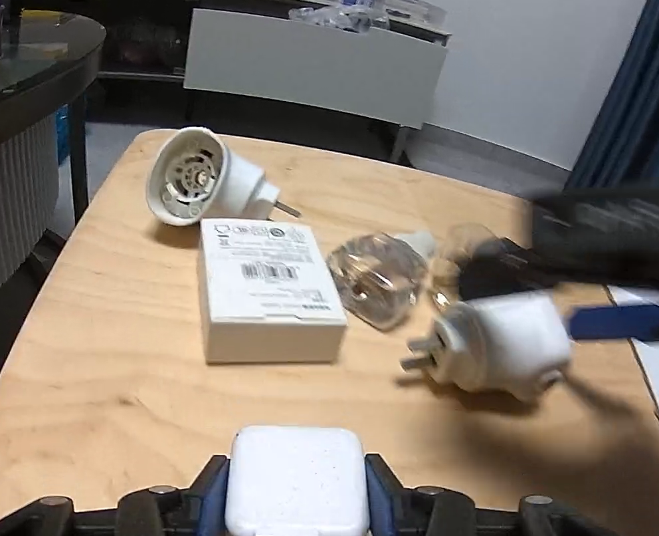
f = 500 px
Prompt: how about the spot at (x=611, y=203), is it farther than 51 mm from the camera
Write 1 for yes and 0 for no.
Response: 1

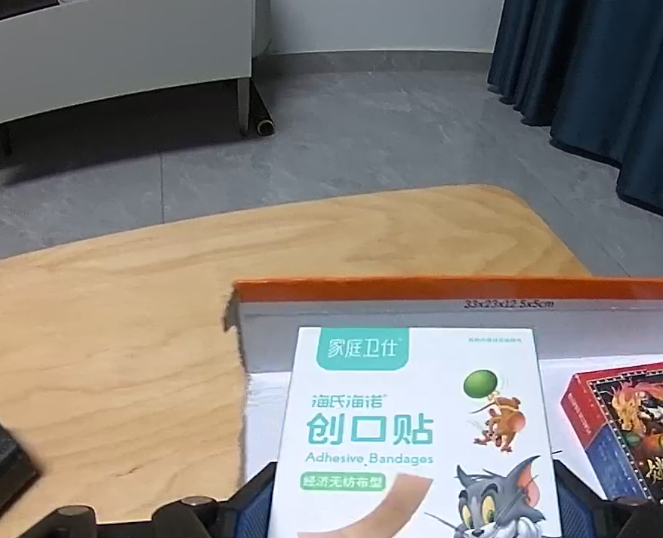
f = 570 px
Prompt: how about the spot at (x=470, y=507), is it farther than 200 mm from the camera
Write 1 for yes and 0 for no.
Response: 0

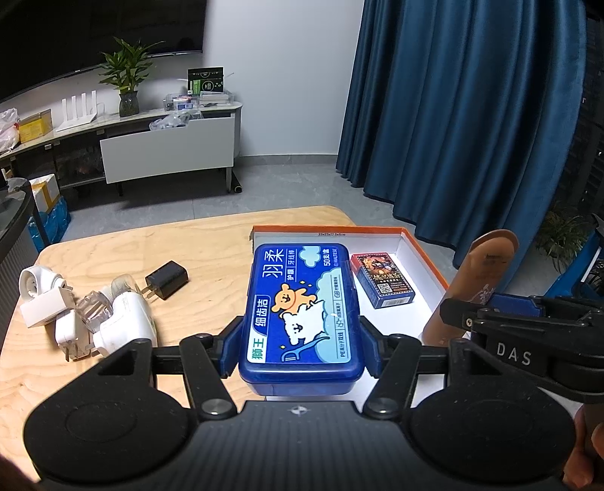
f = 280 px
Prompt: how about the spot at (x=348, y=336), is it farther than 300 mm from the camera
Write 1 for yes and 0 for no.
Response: 0

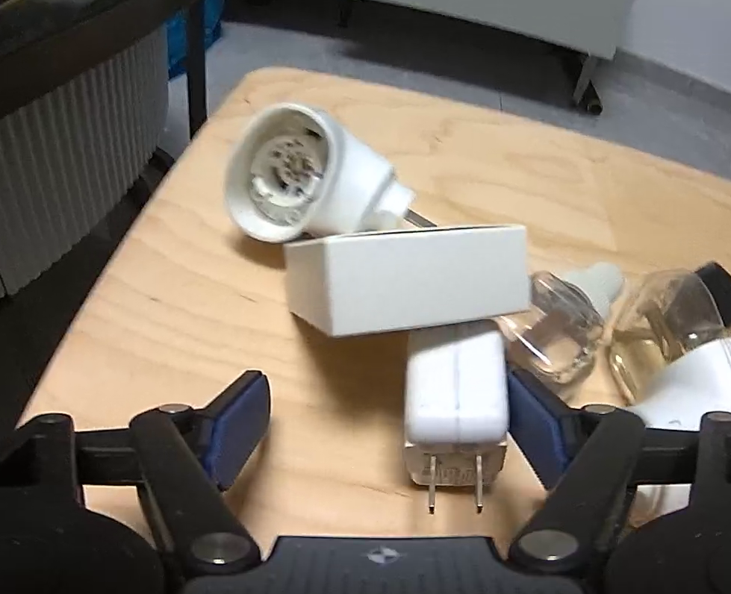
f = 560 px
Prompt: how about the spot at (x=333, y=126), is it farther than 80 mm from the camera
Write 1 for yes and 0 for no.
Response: 1

